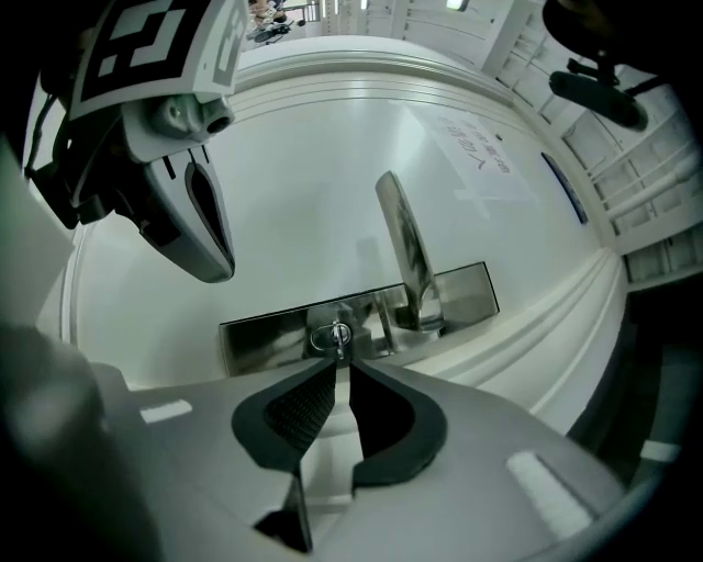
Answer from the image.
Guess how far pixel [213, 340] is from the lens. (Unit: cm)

16 centimetres

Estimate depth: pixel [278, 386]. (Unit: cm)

7 centimetres

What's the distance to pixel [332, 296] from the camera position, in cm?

17 centimetres

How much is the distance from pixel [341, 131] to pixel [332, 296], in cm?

28 centimetres

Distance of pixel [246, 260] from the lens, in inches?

7 inches

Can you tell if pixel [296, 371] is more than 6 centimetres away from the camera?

yes

